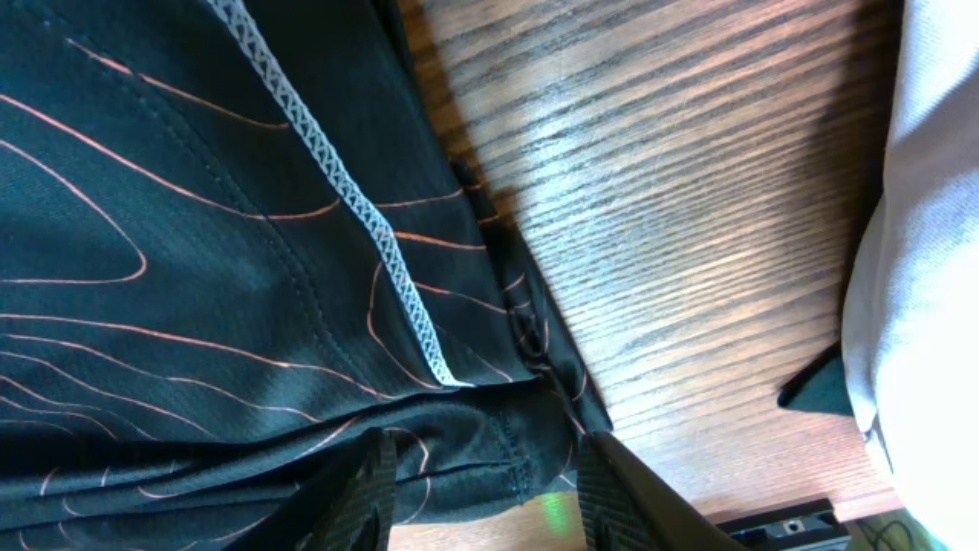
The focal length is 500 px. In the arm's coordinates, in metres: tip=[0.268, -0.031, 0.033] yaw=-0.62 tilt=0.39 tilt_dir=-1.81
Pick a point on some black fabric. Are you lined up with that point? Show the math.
Black fabric: pixel (205, 361)
Going straight down, the gripper lands at: (468, 351)
Gap right in the image ≈ -0.060 m
Gap up in the image ≈ -0.002 m
Image right, in the arm's axes = (cos(yaw), sin(yaw)) = (cos(-0.62), sin(-0.62)) = (0.814, -0.581)
Image up, in the arm's axes = (-sin(yaw), cos(yaw)) = (0.581, 0.814)
Move = gap right * image right + gap up * image up = -0.060 * (0.814, -0.581) + (-0.002) * (0.581, 0.814) = (-0.050, 0.033) m
Goal = tip + move = (0.268, -0.031) + (-0.050, 0.033) = (0.218, 0.002) m
Length of the move = sqrt((-0.050)^2 + 0.033^2) = 0.060 m
Lined up (within 0.02 m)? 0.060 >= 0.02, so no
